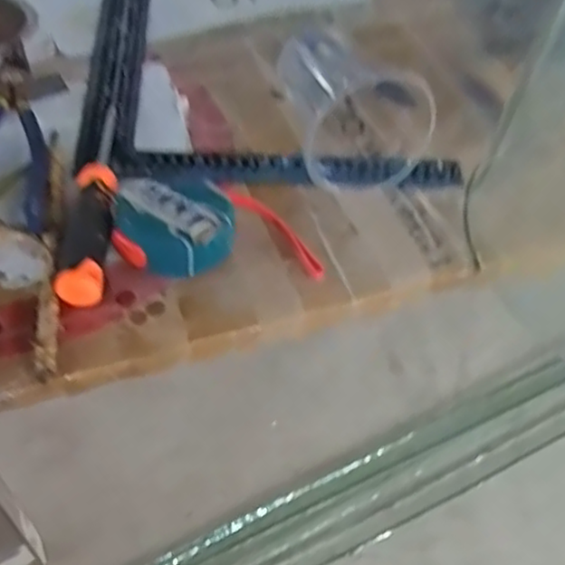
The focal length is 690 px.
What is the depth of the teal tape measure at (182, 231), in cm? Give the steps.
Opposite edges: (113, 223), (235, 223)
Actual size: about 8.1 cm
Size in the image = 235 - 113 = 122 px
Depth = focal length * actual size / size in the image = 690 * 8.1 / 122 = 45.8 cm
